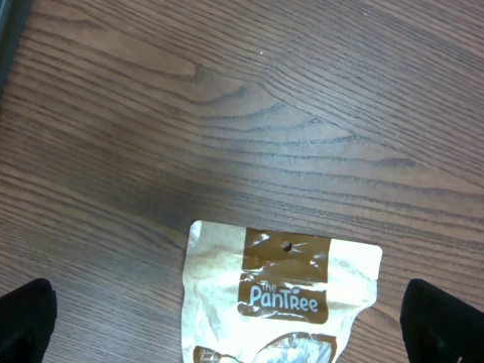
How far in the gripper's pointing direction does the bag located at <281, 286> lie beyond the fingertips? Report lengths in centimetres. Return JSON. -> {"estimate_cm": 13.4}
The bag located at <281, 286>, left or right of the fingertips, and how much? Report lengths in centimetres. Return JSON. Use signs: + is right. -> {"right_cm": 4.9}
